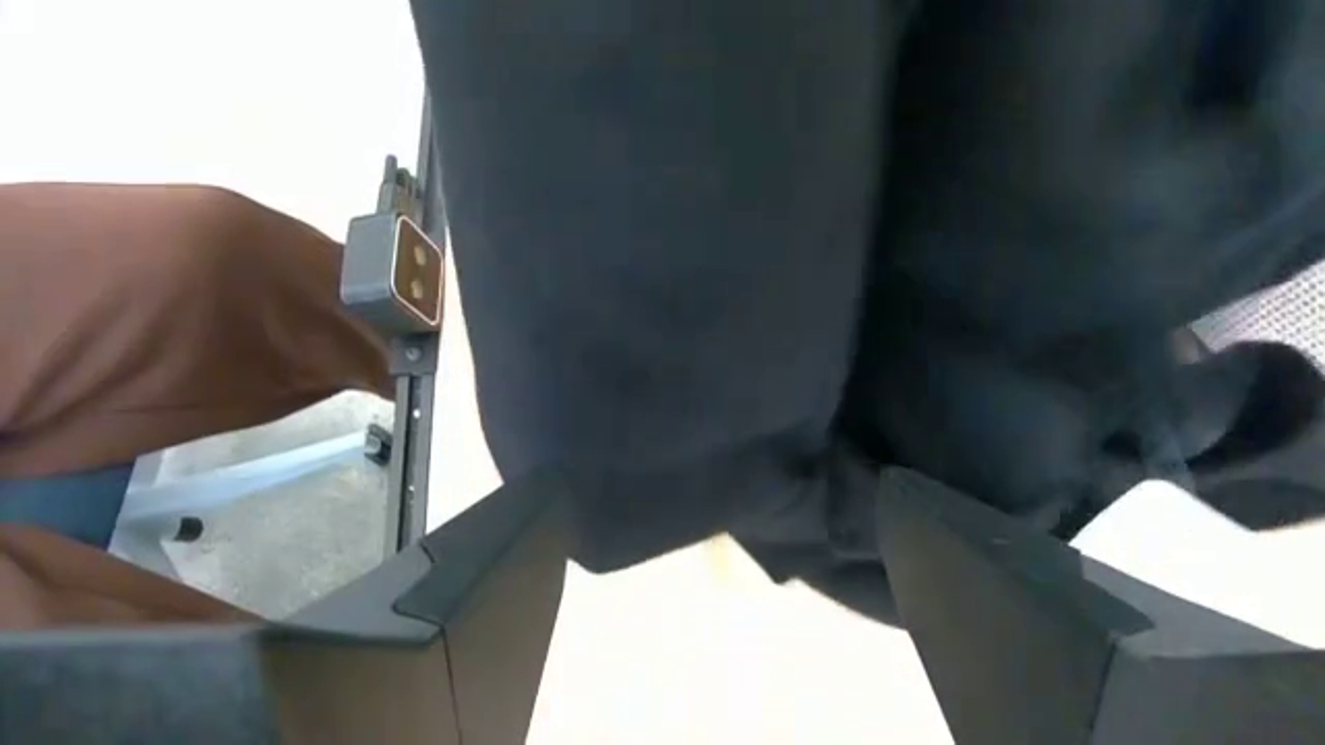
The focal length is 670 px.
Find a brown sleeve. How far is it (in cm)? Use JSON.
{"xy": [181, 334], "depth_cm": 59.3}
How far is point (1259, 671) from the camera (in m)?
0.046
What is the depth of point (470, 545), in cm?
7.3
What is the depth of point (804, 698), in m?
0.280
